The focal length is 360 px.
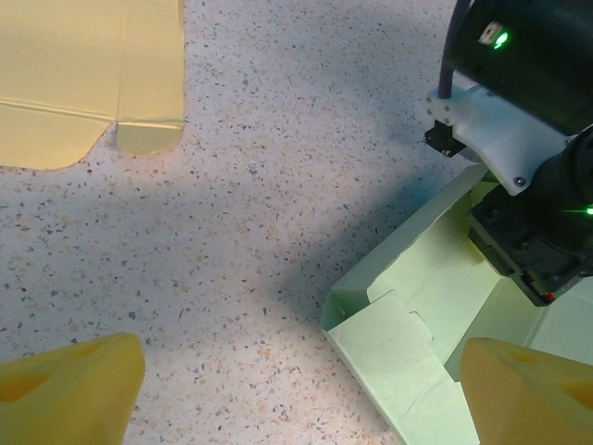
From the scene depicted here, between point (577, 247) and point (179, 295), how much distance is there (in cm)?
21.2

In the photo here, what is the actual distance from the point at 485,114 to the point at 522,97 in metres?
0.062

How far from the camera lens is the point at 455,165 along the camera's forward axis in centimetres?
32.5

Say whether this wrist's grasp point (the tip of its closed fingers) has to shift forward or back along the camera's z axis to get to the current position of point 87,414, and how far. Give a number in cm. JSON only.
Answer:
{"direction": "back", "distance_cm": 2.1}

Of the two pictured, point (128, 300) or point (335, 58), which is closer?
point (128, 300)

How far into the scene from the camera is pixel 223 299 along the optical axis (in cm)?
21.0

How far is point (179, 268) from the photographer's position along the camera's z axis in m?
0.206

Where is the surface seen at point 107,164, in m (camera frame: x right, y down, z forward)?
(-0.111, -0.034, 0.210)

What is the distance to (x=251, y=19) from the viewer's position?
29.0cm

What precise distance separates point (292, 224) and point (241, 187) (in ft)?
0.137

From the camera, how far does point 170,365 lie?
0.618 ft

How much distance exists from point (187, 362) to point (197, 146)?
0.132 m

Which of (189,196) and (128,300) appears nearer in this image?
(128,300)

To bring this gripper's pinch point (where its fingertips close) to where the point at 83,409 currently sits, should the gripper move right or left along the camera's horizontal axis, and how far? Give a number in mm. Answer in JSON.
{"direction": "left", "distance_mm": 43}

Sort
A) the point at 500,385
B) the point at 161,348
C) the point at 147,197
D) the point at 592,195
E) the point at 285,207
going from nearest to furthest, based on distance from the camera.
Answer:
the point at 500,385
the point at 592,195
the point at 161,348
the point at 147,197
the point at 285,207

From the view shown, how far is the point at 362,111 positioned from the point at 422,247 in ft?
0.425

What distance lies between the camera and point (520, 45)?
5.08 inches

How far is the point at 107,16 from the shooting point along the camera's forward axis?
24.0 centimetres

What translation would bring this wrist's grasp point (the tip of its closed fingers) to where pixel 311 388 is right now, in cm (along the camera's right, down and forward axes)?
(0.8, 6.4, 11.9)

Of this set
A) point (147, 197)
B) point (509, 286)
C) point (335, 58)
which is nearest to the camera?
point (147, 197)

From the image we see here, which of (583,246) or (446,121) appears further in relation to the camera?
(446,121)

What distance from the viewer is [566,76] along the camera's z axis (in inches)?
4.99

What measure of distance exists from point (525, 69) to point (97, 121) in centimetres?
22.0

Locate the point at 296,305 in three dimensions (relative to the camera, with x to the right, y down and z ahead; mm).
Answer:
(0, 52, 225)

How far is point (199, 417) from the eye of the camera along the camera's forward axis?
0.608 ft

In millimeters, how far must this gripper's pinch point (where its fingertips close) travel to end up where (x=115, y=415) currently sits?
45

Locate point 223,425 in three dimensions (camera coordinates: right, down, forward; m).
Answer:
(-0.038, 0.107, 0.188)
